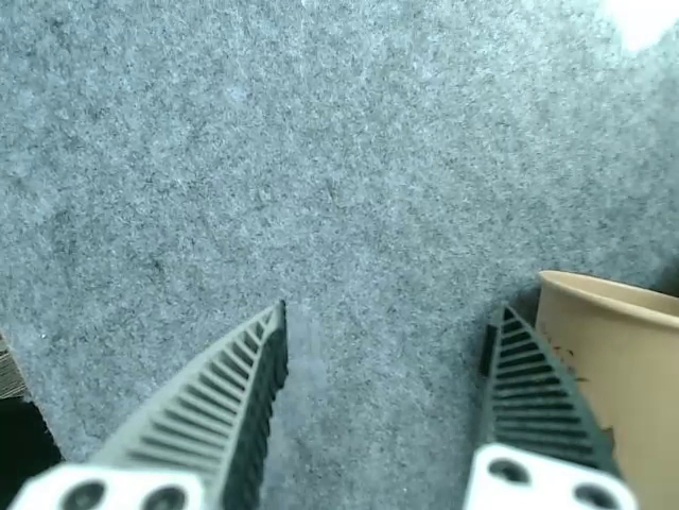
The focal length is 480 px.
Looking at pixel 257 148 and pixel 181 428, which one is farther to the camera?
pixel 257 148

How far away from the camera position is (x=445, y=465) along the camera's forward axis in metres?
0.194

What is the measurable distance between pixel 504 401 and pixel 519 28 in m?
0.143

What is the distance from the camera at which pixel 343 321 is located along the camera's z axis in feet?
0.619

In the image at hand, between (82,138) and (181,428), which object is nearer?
(181,428)

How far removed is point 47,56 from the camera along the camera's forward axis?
182 millimetres

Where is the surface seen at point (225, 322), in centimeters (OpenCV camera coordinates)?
(-4.1, 2.8, 19.0)

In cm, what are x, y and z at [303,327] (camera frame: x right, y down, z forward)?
(-1.0, 3.0, 18.9)

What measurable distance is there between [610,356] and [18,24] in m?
0.228

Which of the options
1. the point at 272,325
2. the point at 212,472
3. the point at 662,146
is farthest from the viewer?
the point at 662,146

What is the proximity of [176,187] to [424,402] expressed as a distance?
0.128m

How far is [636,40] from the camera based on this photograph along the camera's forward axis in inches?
6.90

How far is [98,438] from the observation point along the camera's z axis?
0.645 feet

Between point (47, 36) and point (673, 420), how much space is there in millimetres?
233

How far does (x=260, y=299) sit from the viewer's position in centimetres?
18.9

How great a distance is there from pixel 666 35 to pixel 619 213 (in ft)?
0.217

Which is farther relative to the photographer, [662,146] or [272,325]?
[662,146]

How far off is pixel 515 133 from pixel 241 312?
0.410ft

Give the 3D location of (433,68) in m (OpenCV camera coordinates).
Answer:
(0.039, -0.068, 0.180)

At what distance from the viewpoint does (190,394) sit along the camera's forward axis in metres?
0.097

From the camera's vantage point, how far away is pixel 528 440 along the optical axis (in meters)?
0.085

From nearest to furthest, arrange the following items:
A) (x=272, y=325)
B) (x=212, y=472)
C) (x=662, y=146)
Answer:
(x=212, y=472) → (x=272, y=325) → (x=662, y=146)

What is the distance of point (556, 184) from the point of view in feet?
0.596
